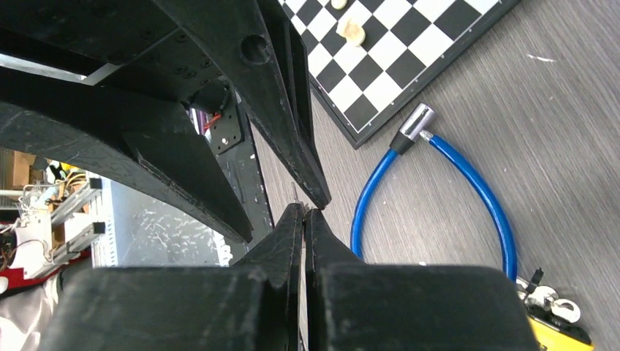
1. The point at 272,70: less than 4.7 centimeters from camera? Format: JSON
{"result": false}
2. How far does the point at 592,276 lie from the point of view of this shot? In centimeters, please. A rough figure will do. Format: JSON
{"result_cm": 27}
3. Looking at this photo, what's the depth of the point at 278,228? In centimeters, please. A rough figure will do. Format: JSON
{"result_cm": 11}
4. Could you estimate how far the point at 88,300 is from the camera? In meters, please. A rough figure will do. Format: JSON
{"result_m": 0.03}
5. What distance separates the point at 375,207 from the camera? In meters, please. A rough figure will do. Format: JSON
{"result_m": 0.39}
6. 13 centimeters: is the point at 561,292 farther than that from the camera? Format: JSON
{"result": true}
